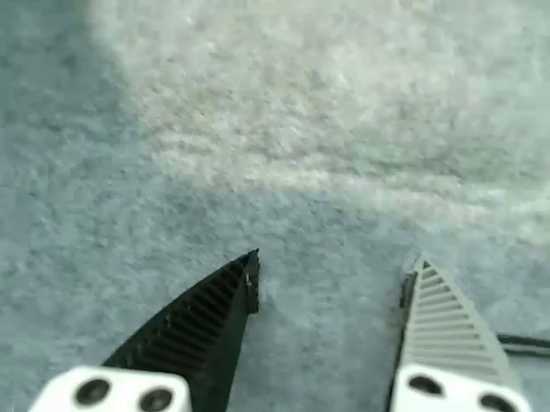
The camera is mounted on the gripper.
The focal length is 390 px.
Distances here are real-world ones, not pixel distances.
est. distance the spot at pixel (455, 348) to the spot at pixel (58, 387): 0.080 metres
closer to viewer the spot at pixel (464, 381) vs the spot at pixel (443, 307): The spot at pixel (464, 381)
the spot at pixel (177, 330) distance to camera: 0.094 metres
